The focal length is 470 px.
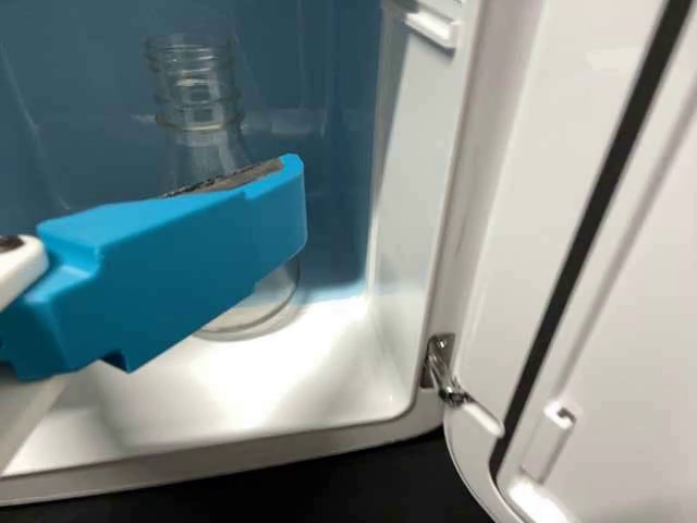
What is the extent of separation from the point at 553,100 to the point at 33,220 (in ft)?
1.082

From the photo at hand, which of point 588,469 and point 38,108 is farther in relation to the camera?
point 38,108

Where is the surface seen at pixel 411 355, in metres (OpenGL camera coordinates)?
(0.029, -0.041, -0.208)

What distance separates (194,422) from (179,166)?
0.393ft

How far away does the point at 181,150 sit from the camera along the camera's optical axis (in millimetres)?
220

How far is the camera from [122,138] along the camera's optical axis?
32.0 cm

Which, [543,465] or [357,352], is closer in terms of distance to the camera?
[543,465]

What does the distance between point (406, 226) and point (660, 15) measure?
0.111m

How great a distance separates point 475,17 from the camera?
0.126 meters

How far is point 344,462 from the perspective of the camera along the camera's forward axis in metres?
0.237

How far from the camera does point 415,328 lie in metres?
0.198

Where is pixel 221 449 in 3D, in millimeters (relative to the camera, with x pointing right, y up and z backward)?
(-55, -85, -216)

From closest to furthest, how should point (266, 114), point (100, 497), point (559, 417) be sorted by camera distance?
point (559, 417), point (100, 497), point (266, 114)

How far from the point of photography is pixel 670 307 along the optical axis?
12.0 centimetres

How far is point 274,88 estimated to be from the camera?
1.062 feet

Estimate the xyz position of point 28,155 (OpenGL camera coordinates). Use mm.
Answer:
(-202, 69, -308)

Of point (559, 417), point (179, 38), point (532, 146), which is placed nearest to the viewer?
point (532, 146)

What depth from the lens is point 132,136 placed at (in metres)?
0.321

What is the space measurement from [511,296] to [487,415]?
0.190ft

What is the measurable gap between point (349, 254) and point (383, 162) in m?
0.103

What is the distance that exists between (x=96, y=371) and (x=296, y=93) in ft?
0.700

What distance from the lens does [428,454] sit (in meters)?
0.241

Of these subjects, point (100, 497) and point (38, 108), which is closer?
point (100, 497)
